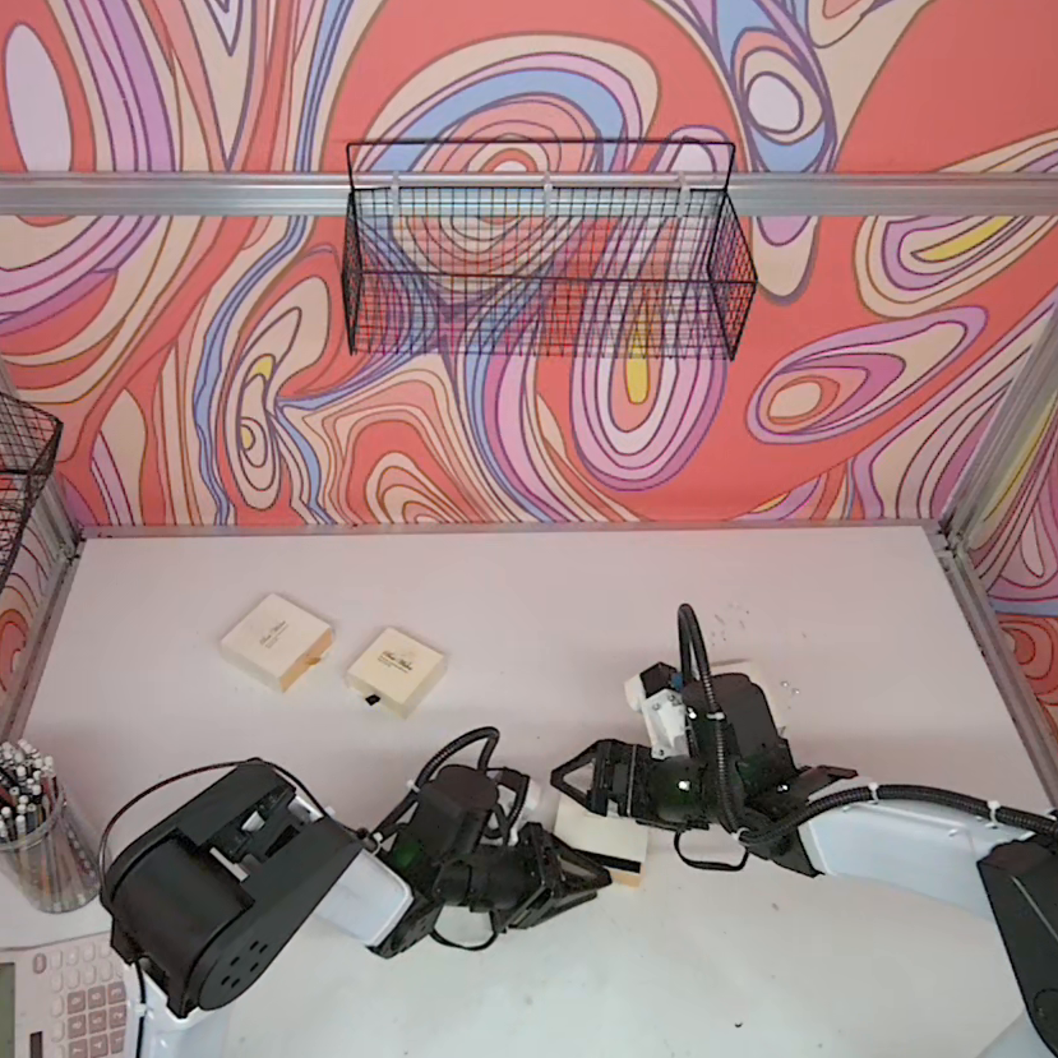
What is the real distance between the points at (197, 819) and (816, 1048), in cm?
59.7
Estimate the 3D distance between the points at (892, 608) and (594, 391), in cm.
45.3
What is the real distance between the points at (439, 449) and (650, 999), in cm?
67.7
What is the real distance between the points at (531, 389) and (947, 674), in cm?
58.5
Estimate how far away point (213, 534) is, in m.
1.26
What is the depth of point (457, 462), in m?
1.19
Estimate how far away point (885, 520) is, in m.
1.27
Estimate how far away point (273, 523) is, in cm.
123.8
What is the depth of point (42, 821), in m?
0.80
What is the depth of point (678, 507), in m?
1.23
